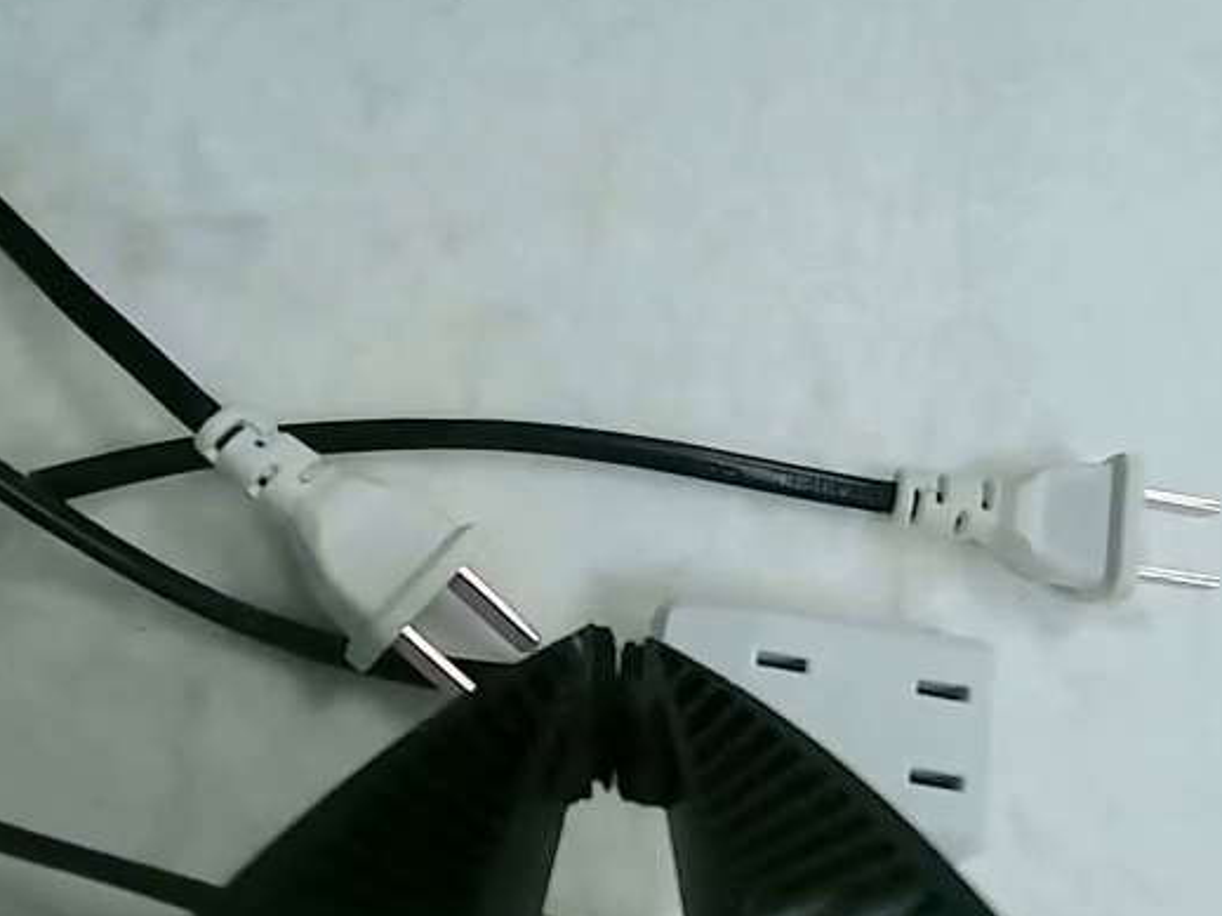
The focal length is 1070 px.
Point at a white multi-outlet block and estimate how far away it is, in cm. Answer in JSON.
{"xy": [893, 700], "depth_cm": 14.8}
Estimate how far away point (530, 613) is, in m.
0.161
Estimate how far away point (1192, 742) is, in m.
0.177
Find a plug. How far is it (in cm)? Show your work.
Position in the image: (1060, 523)
Edge pixels: (1055, 464), (1065, 589)
Size in pixels = √((1065 − 1055)² + (589 − 464)²) = 125 px
Actual size ≈ 2.0 cm
Distance = focal length × actual size / size in pixels = 1070 × 2.0 / 125 = 17.1 cm
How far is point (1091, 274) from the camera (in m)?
0.197
